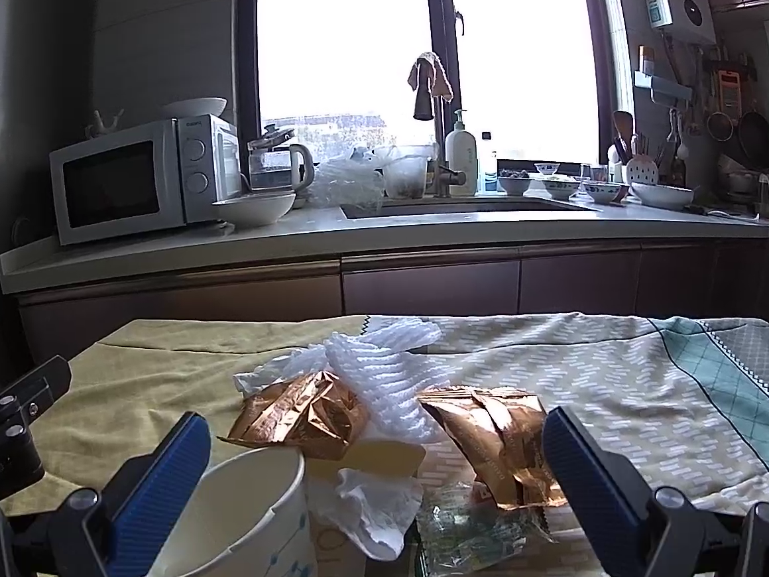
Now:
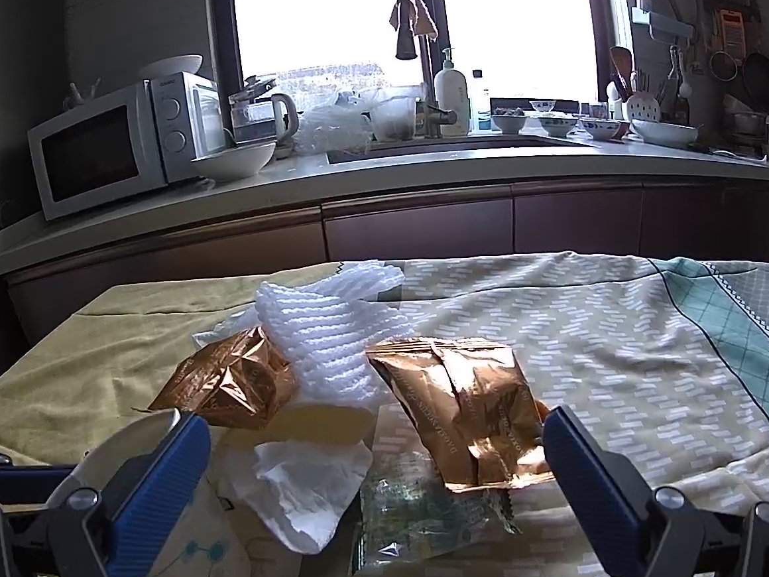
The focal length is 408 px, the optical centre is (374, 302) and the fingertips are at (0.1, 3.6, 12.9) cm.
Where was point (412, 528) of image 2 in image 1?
[463, 544]
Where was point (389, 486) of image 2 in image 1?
[442, 510]
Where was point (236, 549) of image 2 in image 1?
[315, 570]
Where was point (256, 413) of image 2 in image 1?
[342, 445]
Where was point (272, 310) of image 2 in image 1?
[344, 357]
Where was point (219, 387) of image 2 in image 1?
[307, 422]
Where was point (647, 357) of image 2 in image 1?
[648, 405]
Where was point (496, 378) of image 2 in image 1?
[529, 420]
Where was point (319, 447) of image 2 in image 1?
[380, 477]
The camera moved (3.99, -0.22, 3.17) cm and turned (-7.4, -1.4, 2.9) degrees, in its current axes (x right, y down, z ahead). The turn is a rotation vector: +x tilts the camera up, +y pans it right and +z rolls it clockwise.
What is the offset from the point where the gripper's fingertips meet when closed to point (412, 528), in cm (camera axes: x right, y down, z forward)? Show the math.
Match in image 1: (463, 544)
Lens distortion: too large to triangulate
Depth by eye ≈ 16.2 cm
Right of the camera ≈ 1.7 cm
Down from the camera ≈ 10.1 cm
From the fingertips = (right, down, depth) - fingertips = (1.7, 10.1, 16.2) - (0.1, 3.6, 12.9) = (1.6, 6.5, 3.3) cm
Between the fingers? no
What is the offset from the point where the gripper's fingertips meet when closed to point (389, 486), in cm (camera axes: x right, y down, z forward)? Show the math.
Match in image 1: (442, 510)
Lens distortion: too large to triangulate
Depth by eye ≈ 19.1 cm
Right of the camera ≈ 0.8 cm
Down from the camera ≈ 9.3 cm
From the fingertips = (right, down, depth) - fingertips = (0.8, 9.3, 19.1) - (0.1, 3.6, 12.9) = (0.7, 5.7, 6.2) cm
Between the fingers? no
